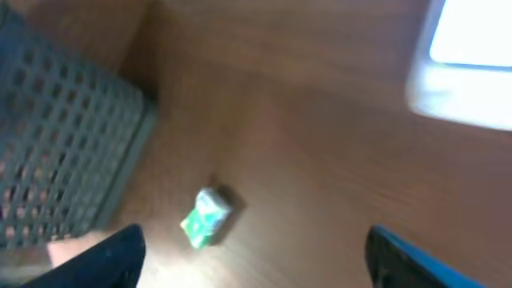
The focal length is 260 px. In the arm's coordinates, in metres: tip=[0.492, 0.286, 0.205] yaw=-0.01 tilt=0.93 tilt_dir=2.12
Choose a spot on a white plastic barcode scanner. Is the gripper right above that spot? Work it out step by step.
White plastic barcode scanner: at (459, 83)
Spot straight below the gripper: (377, 233)
Error right in the image ~ 0.094 m
Error up in the image ~ 0.138 m
Image right, in the arm's axes = (cos(yaw), sin(yaw)) = (cos(-0.01), sin(-0.01)) = (1.000, -0.010)
Image up, in the arm's axes = (-sin(yaw), cos(yaw)) = (0.010, 1.000)
Move = error right * image right + error up * image up = 0.094 * (1.000, -0.010) + 0.138 * (0.010, 1.000) = (0.095, 0.137) m
Goal = tip + move = (0.492, 0.286) + (0.095, 0.137) = (0.587, 0.423) m
Distance to move = sqrt(0.095**2 + 0.137**2) = 0.167 m
Lined up (within 0.02 m)? 0.167 >= 0.02, so no
